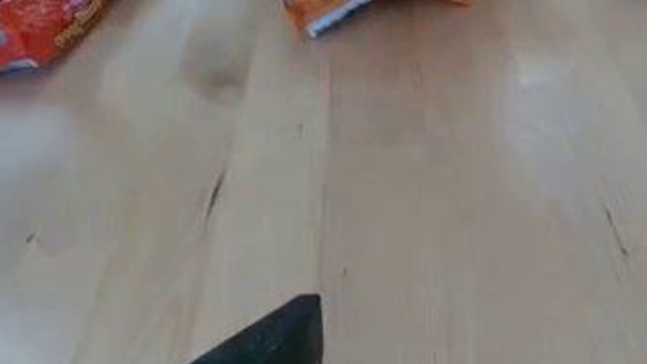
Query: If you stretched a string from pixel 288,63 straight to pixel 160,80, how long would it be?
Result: 75 mm
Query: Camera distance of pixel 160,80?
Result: 370 mm
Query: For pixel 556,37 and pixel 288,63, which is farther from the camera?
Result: pixel 288,63
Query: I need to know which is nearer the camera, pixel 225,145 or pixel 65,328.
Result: pixel 65,328
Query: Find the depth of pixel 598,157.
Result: 240 mm
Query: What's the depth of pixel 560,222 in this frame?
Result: 222 mm
